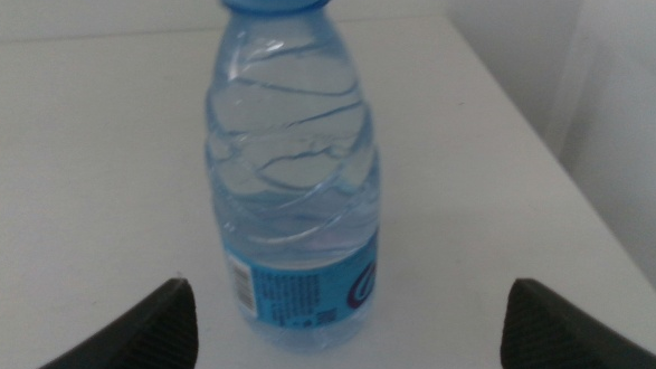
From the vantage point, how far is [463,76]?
41.1cm

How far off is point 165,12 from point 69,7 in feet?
0.280

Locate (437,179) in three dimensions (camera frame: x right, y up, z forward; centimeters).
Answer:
(6.6, 0.3, 30.8)

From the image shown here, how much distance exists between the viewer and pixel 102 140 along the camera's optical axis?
0.347 meters

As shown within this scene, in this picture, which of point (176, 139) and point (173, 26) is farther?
point (173, 26)

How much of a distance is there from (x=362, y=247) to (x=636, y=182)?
383mm

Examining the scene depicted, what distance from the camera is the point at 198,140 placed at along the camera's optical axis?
347 mm

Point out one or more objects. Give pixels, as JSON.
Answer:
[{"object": "clear water bottle", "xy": [291, 172]}]

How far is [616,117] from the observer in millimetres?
480

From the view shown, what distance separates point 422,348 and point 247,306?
78 millimetres

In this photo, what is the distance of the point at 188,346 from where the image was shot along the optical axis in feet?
0.364

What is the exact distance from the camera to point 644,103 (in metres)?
0.441

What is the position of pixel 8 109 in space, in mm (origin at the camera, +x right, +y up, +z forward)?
(-238, 56, 376)

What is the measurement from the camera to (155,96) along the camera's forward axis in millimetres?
392

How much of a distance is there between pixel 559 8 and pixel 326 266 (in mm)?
461

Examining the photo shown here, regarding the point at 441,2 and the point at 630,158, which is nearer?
the point at 630,158

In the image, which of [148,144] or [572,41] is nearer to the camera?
[148,144]

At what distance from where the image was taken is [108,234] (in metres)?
0.277
